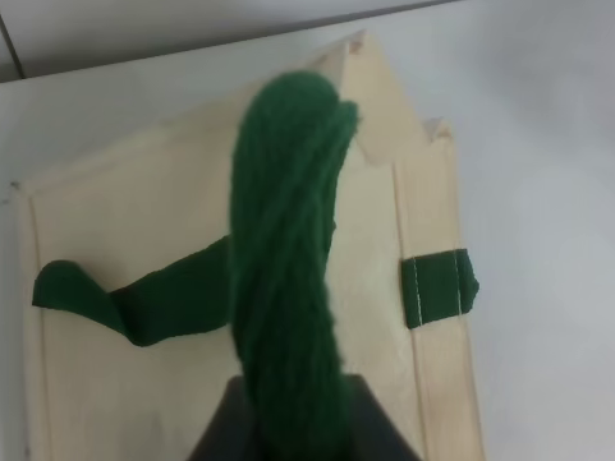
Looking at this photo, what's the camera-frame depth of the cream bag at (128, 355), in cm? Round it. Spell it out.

forty-two centimetres

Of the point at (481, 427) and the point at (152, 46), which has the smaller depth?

the point at (481, 427)

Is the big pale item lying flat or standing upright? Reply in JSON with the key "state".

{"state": "lying flat"}

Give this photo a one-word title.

Bag

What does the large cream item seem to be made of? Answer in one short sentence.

It seems to be made of fabric.

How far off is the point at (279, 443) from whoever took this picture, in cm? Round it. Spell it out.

nine centimetres

